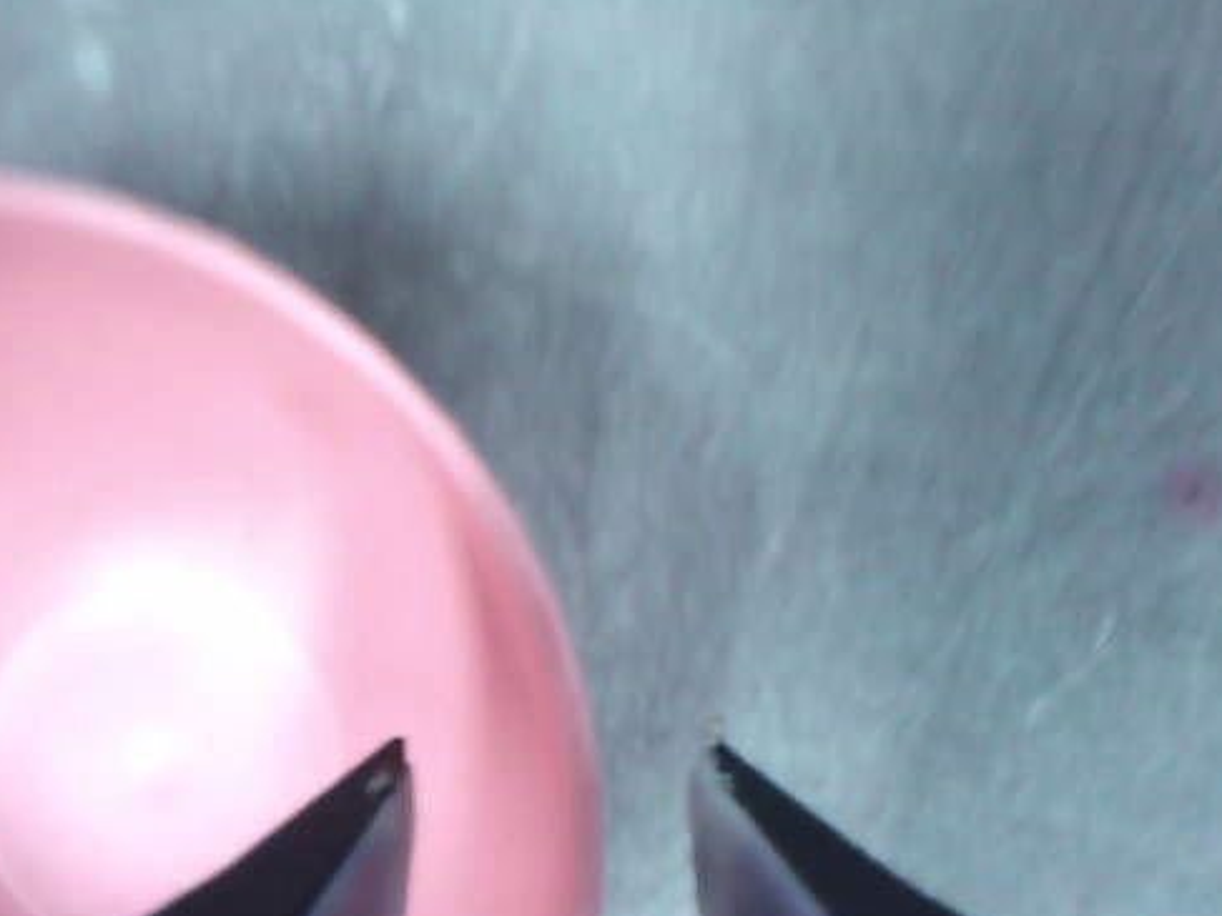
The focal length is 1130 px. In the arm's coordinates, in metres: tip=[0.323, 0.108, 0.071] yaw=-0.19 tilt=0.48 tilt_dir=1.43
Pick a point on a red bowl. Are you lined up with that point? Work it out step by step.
Red bowl: at (109, 651)
Spot straight below the gripper: (559, 734)
Gap right in the picture ≈ -0.079 m
Gap up in the picture ≈ 0.013 m
Picture right, in the arm's axes = (cos(yaw), sin(yaw)) = (cos(-0.19), sin(-0.19)) = (0.982, -0.189)
Picture up, in the arm's axes = (-sin(yaw), cos(yaw)) = (0.189, 0.982)
Move = gap right × picture right + gap up × picture up = -0.079 × (0.982, -0.189) + 0.013 × (0.189, 0.982) = (-0.075, 0.028) m
Target = tip + move = (0.323, 0.108) + (-0.075, 0.028) = (0.248, 0.136) m
Length of the move = √((-0.075)² + 0.028²) = 0.080 m
Lined up (within 0.02 m)? 0.080 ≥ 0.02, so no
